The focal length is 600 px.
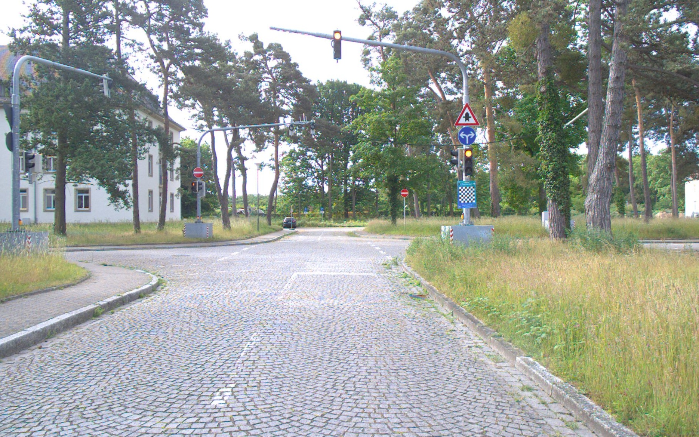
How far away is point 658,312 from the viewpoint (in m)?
4.97

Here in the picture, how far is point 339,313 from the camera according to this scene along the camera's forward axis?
9.43 meters

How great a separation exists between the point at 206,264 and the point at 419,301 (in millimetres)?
10522

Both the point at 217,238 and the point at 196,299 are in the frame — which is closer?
the point at 196,299

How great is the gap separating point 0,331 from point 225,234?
3272 cm

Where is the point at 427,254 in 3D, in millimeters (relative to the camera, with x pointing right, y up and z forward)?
(2031, -901, 15811)

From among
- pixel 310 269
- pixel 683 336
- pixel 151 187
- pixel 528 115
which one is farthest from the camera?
pixel 151 187

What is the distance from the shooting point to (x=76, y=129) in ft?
104

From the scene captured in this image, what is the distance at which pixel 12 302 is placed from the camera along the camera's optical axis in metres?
10.4

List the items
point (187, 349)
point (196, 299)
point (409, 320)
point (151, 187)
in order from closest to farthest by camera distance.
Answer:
1. point (187, 349)
2. point (409, 320)
3. point (196, 299)
4. point (151, 187)

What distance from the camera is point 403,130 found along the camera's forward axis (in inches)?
1977

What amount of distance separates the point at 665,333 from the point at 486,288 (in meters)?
5.39

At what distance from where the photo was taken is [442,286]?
41.2 feet

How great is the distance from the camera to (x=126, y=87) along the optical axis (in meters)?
34.8

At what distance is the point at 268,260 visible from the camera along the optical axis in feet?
69.7

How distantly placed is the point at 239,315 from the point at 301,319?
1.06 m

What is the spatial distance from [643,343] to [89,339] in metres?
6.65

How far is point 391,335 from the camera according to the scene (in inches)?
309

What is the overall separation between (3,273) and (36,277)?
0.76 m

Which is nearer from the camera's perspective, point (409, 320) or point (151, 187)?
point (409, 320)

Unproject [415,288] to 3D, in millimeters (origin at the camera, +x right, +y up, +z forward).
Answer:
(1493, -1508, 13566)

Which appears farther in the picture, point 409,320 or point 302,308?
point 302,308

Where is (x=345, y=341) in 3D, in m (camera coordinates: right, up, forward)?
(-0.05, -1.43, 7.41)
